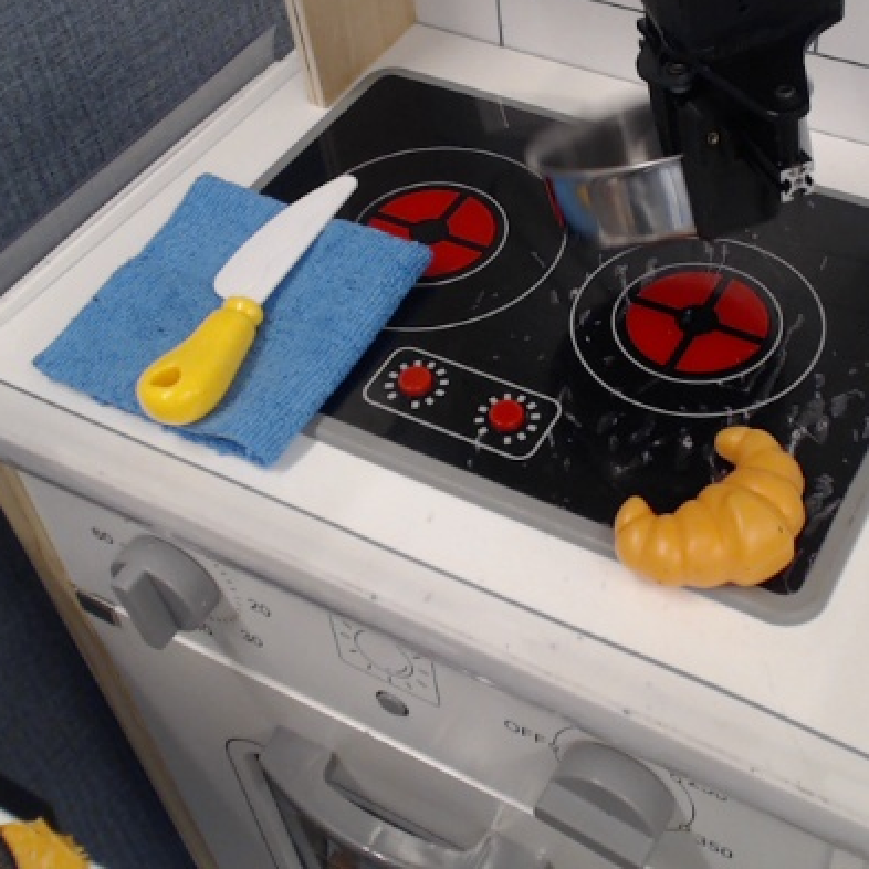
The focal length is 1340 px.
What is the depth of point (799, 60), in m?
0.359
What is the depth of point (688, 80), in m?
0.400
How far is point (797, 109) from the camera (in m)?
0.343
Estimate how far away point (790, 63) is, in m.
0.358
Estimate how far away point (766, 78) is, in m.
0.354
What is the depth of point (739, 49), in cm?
36.7
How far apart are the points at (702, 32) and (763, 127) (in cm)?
3.1
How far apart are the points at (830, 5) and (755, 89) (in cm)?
4.3
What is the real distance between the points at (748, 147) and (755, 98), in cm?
2.4
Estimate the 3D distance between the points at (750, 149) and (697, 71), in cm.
4.0
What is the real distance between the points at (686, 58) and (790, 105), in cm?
4.3
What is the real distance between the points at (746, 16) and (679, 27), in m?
0.018
